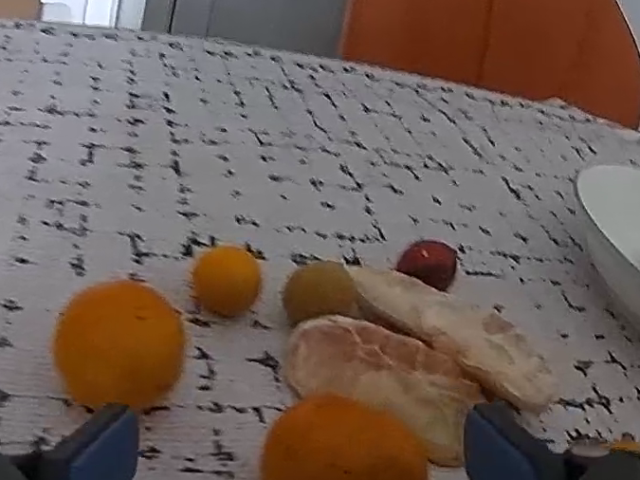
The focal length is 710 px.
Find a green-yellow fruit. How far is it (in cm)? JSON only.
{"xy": [320, 290], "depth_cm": 24.5}
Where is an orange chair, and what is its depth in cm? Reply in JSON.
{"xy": [487, 4], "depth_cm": 86.0}
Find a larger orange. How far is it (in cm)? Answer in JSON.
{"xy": [344, 469], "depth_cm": 16.3}
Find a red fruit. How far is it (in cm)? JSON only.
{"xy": [426, 264], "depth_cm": 27.9}
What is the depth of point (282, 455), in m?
0.17
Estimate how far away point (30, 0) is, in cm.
152.3
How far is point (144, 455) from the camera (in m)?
0.19
